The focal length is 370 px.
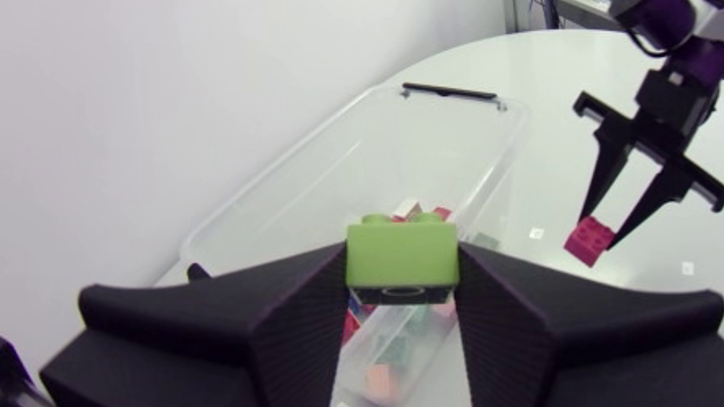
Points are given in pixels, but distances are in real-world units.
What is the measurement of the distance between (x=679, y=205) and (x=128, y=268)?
794 mm

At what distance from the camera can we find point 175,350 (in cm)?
4.3

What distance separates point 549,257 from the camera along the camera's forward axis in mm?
376

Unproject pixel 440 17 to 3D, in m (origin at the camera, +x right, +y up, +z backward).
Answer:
(0.223, 0.540, -0.963)

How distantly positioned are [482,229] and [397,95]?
0.173 m

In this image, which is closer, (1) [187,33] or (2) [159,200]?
(1) [187,33]

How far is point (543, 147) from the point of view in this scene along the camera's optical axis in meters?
0.509

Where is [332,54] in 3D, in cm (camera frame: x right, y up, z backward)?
(-6.5, 30.2, -71.4)

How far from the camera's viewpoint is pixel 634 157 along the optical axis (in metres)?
0.430

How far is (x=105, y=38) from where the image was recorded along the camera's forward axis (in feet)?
1.253

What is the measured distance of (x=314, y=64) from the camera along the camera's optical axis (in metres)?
0.687

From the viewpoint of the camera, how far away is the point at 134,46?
0.422 metres

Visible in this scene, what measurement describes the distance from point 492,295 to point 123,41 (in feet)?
1.798

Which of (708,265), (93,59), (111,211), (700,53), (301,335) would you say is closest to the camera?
(301,335)

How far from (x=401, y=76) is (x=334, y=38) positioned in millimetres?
206

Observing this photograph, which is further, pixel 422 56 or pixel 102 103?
pixel 422 56

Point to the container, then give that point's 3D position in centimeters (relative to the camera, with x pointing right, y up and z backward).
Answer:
(303, 167), at (-5.7, 3.4, -35.5)

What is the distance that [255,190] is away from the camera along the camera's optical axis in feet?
1.062
